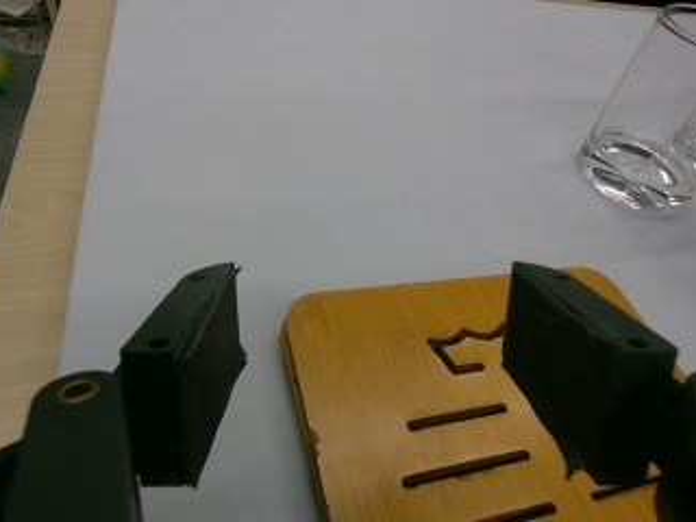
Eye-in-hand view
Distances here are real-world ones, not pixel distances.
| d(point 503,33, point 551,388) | 403 millimeters |
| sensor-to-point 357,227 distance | 214 millimeters |
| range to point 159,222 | 193 millimeters |
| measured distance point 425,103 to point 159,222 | 188 millimeters |
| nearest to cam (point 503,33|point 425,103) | point 425,103 |
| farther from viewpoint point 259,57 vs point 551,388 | point 259,57 |
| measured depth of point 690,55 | 215 millimeters |
